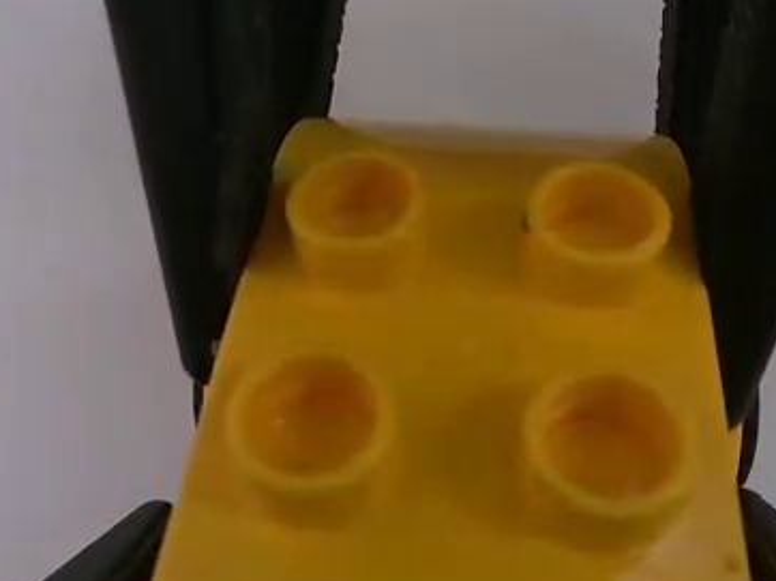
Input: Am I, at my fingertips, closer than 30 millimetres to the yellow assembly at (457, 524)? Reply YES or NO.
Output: NO
